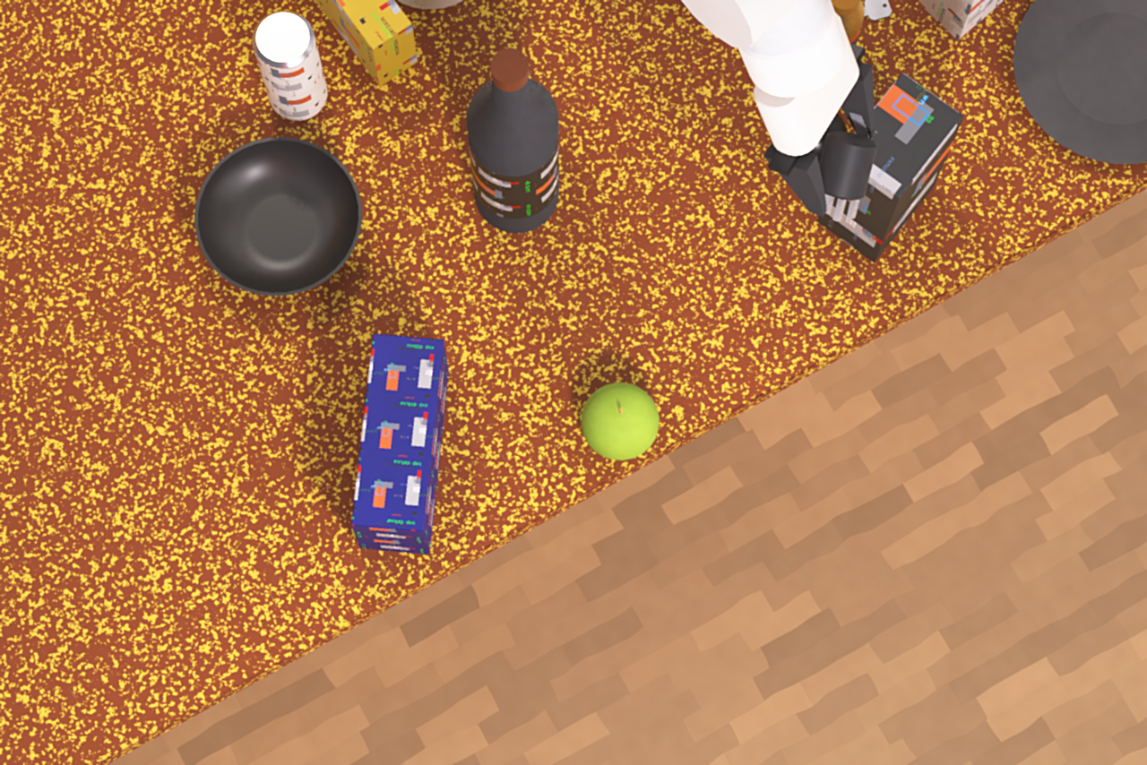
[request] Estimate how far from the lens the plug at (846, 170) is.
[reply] It's roughly 1.88 m from the lens.
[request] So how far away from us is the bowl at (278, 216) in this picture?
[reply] 2.26 m or so.
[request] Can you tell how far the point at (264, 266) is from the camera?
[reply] Roughly 2.25 m.
